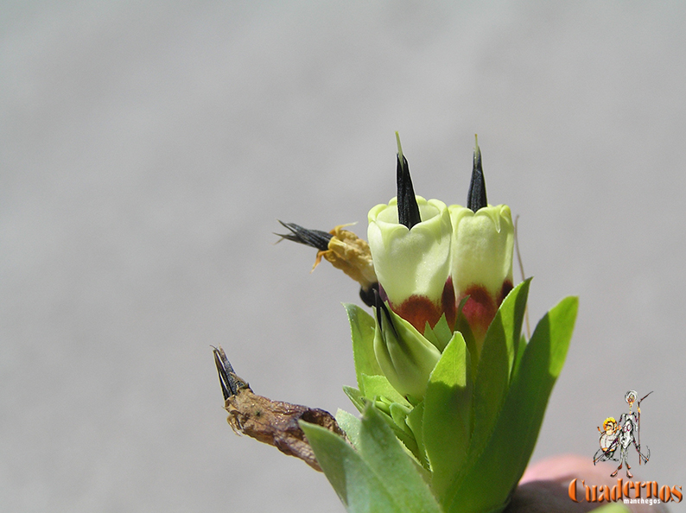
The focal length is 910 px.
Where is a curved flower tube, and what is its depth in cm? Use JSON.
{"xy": [481, 262], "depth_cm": 9.0}
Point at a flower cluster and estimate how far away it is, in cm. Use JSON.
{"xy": [435, 272], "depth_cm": 8.6}
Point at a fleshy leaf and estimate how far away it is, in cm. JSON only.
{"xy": [497, 364], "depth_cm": 8.9}
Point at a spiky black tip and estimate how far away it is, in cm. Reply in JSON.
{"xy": [405, 192], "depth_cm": 8.7}
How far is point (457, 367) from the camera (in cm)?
8.4
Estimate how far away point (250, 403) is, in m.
0.089
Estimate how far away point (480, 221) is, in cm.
8.9
